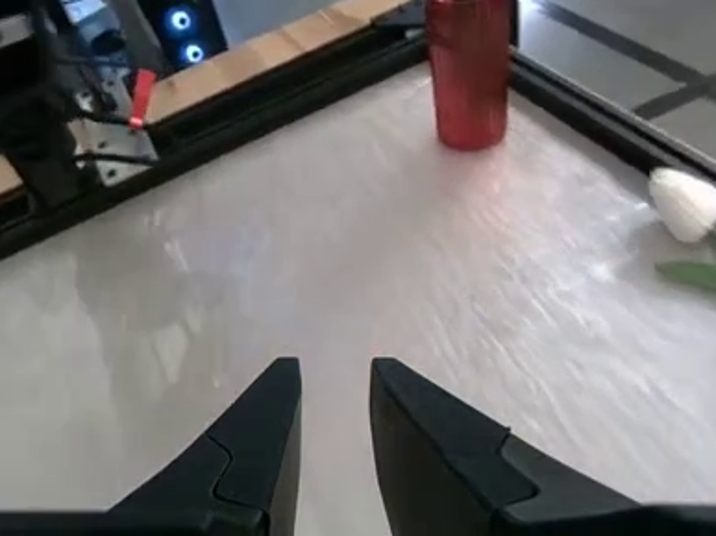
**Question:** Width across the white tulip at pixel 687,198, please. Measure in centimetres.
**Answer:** 2.9cm

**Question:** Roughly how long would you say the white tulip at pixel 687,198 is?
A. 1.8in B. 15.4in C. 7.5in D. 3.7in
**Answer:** A

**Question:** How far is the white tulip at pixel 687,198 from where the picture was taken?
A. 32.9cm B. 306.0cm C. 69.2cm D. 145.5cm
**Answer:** A

